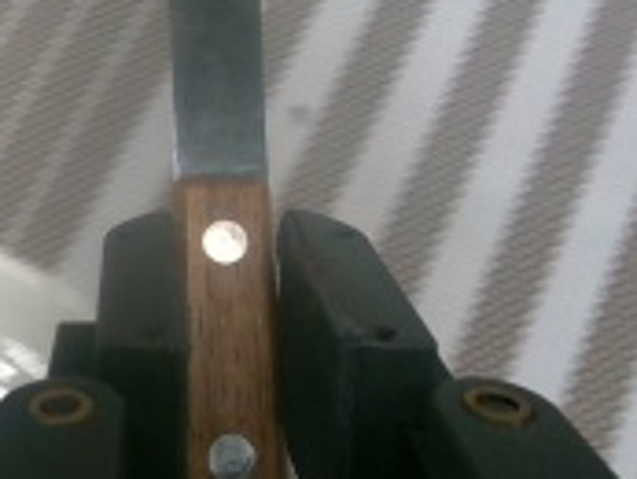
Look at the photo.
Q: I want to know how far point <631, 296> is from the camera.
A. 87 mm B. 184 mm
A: B. 184 mm
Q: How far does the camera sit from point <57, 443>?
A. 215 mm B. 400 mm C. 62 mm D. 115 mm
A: C. 62 mm
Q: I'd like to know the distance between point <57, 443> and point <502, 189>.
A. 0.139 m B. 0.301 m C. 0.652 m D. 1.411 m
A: A. 0.139 m
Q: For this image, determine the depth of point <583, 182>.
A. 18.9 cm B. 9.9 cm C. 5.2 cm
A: A. 18.9 cm
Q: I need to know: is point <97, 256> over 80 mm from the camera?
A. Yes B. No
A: A. Yes
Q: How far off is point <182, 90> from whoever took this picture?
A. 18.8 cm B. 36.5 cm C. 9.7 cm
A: C. 9.7 cm
